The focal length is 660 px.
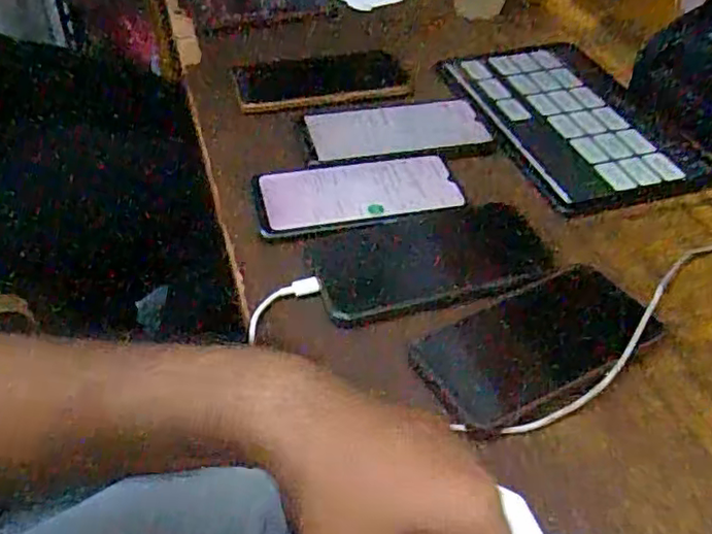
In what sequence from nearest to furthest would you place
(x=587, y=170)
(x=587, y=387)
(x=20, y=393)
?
(x=20, y=393) < (x=587, y=387) < (x=587, y=170)

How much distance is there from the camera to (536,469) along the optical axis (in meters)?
0.38

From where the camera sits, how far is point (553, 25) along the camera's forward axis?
0.81m

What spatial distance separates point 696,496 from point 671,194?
27.4 centimetres

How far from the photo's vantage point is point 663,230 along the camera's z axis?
534mm

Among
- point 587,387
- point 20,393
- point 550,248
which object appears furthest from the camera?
point 550,248

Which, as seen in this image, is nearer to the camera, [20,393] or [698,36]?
[20,393]

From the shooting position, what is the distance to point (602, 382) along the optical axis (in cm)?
41.2

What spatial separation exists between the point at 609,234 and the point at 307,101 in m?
0.29

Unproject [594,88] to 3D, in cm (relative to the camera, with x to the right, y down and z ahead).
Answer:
(22.9, -17.3, 65.1)

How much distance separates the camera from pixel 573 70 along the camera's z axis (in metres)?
0.67

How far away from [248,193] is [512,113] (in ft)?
0.88

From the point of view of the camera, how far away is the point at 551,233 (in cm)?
51.7

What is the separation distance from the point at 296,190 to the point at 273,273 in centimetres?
7.8

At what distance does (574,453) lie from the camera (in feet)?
1.27

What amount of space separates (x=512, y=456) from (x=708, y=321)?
19.6 cm

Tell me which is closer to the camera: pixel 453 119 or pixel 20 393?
pixel 20 393

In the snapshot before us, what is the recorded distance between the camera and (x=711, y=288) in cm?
49.4

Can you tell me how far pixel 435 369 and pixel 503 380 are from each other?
0.137 ft

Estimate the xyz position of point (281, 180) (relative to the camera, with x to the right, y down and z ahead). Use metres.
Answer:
(-0.061, -0.070, 0.536)

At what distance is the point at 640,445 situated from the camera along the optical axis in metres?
0.40

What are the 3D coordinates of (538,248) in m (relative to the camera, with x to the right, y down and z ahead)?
(0.136, -0.014, 0.502)

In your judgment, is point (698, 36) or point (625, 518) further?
point (698, 36)
